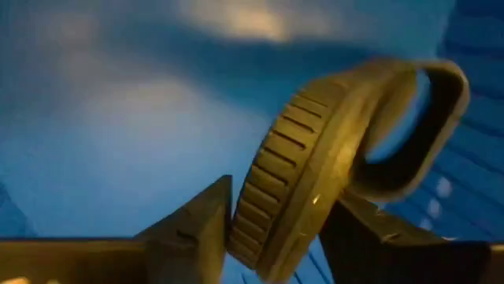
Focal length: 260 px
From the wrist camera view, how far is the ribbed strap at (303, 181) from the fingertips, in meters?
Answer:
0.038 m.
